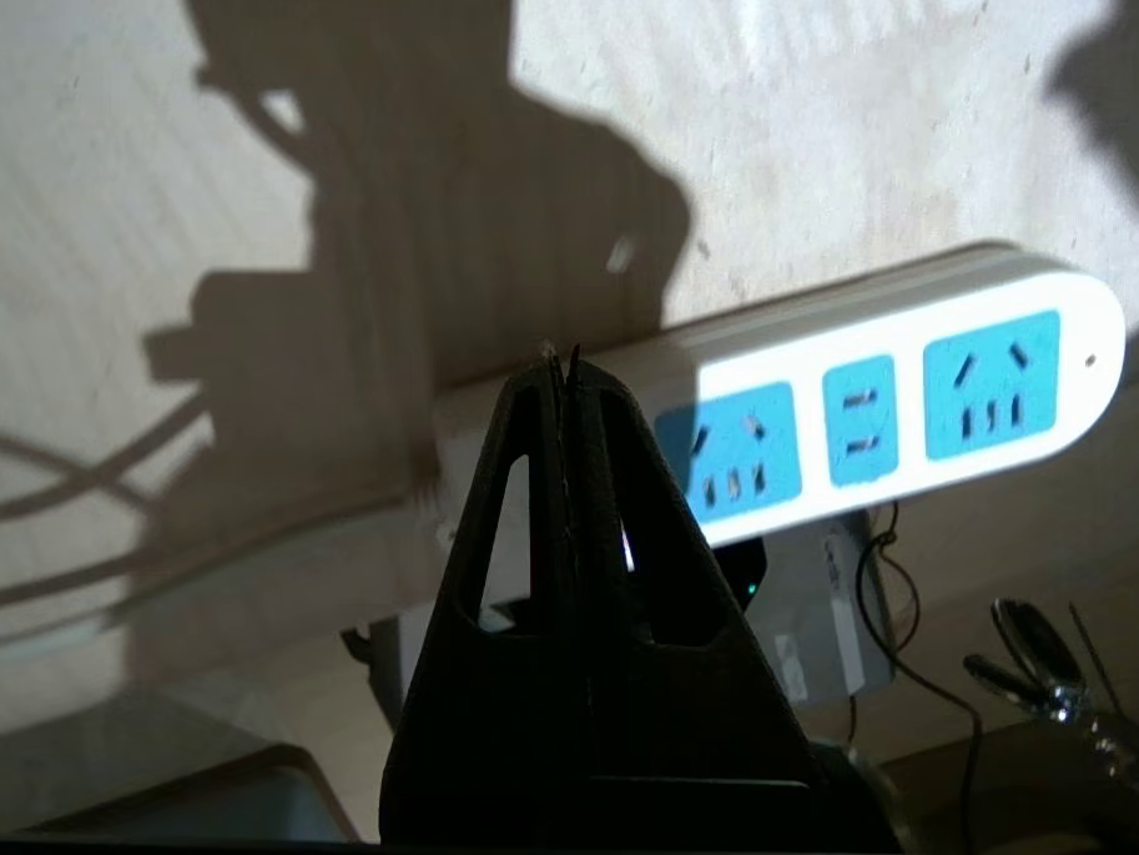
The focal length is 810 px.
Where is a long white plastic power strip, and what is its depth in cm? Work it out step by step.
Pixel: (981, 288)
Endpoints: (842, 284), (900, 496)
Apparent size = √((900 - 842)² + (496 - 284)²) = 220 px
Real size ≈ 5.8 cm
Depth = focal length × real size / apparent size = 810 × 5.8 / 220 = 21.4 cm
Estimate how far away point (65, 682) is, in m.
0.246
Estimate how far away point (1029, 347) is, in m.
0.199
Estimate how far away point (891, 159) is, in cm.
20.9
